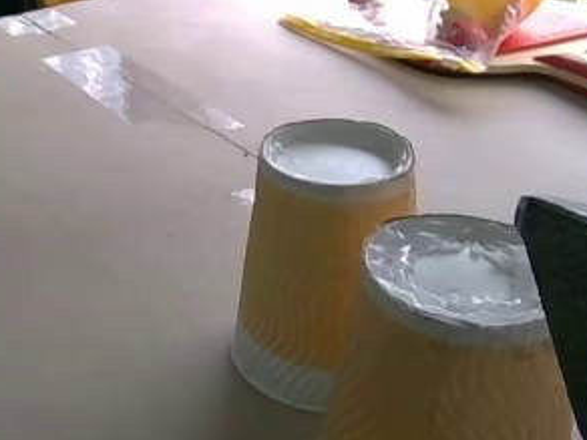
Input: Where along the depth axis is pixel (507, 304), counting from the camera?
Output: I'd estimate 20.8 cm.
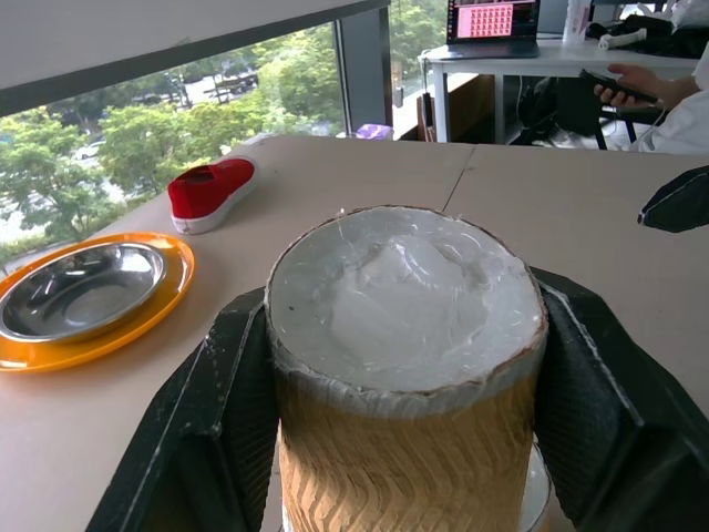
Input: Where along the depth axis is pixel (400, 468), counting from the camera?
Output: I'd estimate 7.1 cm.
